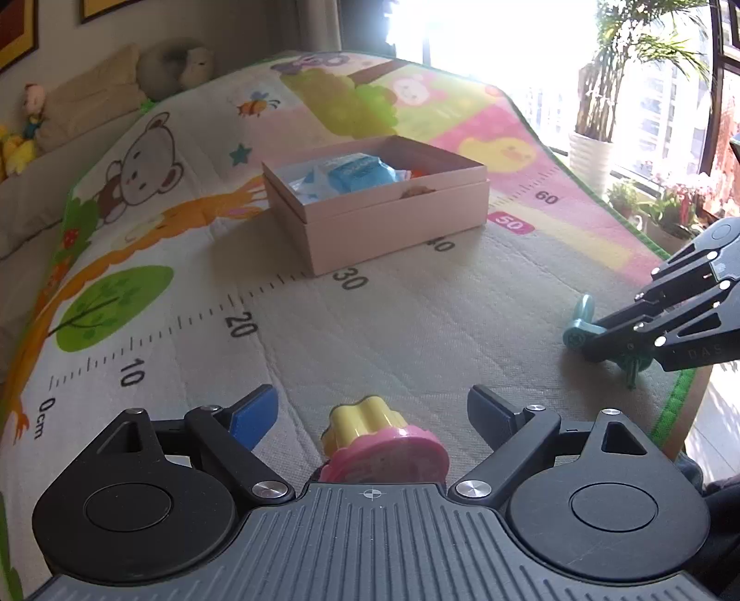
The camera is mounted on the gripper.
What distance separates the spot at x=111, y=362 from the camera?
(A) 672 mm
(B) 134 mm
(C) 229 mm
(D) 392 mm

C

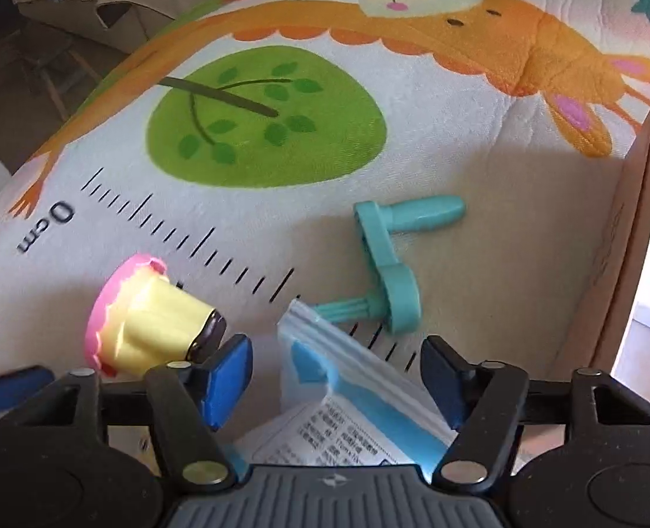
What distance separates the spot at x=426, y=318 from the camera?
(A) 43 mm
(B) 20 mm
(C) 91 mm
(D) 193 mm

D

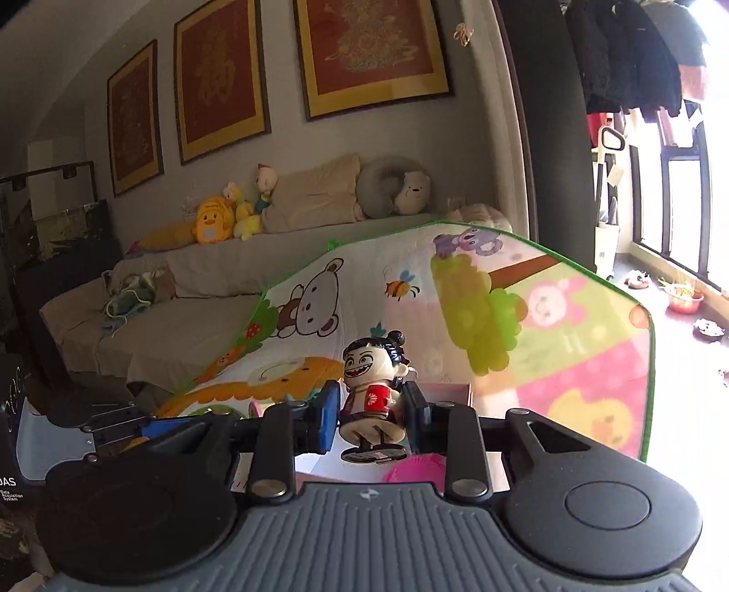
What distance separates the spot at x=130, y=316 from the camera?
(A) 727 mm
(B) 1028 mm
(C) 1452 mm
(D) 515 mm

C

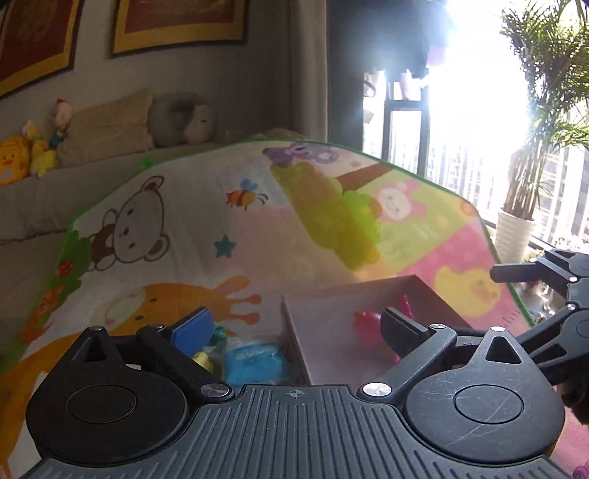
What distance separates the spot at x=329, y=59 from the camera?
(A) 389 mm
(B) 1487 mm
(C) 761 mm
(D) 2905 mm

C

